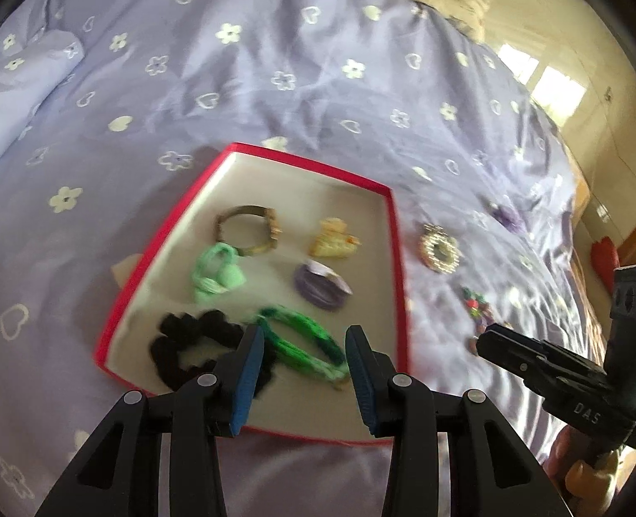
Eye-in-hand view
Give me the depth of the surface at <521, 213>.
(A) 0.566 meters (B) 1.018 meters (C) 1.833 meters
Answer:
A
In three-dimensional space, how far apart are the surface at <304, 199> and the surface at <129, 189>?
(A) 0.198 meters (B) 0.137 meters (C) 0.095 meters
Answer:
A
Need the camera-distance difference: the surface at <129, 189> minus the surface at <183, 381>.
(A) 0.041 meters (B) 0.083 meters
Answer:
B
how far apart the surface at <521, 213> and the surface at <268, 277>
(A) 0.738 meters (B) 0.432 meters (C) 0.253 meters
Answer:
A
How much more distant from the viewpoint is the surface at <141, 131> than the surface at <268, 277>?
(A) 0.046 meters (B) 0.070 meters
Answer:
A
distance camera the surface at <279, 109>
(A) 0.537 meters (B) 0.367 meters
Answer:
B
